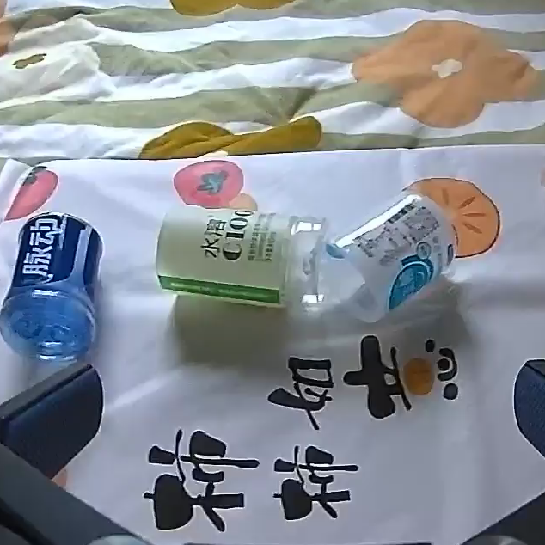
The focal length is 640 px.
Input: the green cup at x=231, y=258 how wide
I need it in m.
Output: It measures about 0.058m.
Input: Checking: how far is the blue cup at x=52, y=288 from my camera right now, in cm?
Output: Somewhere near 37.8cm.
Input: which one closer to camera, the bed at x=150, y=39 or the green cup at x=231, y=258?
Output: Looks like the green cup.
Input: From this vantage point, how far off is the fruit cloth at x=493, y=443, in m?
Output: 0.352m.
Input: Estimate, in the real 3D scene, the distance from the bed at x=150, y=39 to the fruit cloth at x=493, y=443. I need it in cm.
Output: ~92.2cm
